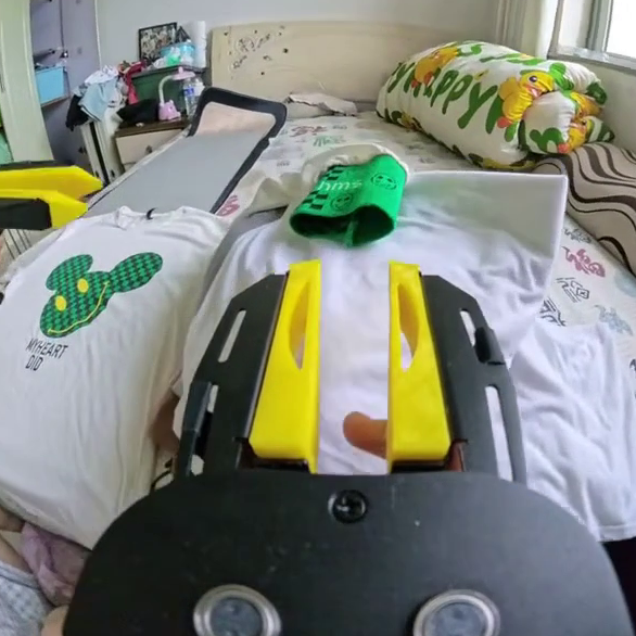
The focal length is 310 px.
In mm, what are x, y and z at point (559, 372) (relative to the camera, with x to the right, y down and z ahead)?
(319, 86, 331)

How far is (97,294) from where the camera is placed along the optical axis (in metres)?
0.47

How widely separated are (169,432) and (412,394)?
1.084 feet

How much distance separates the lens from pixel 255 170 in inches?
35.37

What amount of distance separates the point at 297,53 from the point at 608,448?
7.602 ft

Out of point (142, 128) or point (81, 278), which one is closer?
point (81, 278)

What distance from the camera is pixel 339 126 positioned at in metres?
1.30

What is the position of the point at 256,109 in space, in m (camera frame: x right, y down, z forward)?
(-0.350, -1.060, 1.344)

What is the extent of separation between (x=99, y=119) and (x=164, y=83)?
49.8 cm

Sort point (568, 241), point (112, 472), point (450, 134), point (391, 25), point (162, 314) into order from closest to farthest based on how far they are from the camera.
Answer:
point (112, 472)
point (162, 314)
point (568, 241)
point (450, 134)
point (391, 25)

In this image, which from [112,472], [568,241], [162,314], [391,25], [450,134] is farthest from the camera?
[391,25]

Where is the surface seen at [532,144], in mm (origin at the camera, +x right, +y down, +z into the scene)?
(691, -545, 729)

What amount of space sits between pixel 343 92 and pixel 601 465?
2.19 m

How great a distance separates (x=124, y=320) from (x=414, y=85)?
1.45m

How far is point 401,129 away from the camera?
50.13 inches

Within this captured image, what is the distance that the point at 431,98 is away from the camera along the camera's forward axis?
3.238 feet

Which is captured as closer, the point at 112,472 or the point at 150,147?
the point at 112,472

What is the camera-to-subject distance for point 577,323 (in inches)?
15.58

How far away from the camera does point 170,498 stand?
0.174 feet

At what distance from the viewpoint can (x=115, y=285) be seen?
1.609 feet

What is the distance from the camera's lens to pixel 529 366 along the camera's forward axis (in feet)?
1.12

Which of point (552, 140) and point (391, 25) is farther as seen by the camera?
point (391, 25)

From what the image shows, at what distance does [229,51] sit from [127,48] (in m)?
0.90
